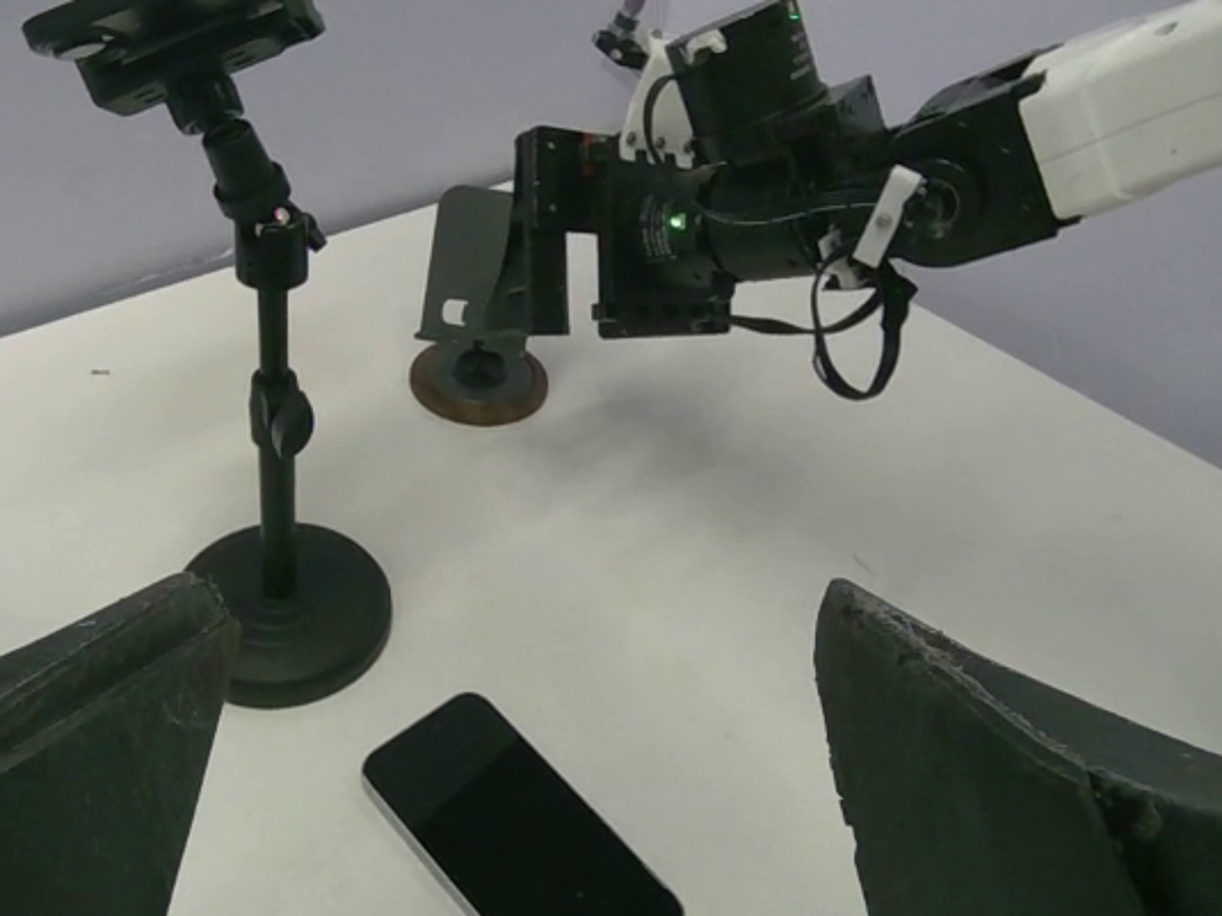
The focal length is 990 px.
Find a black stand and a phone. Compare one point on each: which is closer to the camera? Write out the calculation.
Black stand: at (309, 597), depth ≈ 50.0 cm
Phone: at (531, 860), depth ≈ 42.1 cm
Compare the depths: 42.1 < 50.0
Answer: phone
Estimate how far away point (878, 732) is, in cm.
11.7
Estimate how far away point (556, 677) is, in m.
0.502
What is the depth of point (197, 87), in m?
0.352
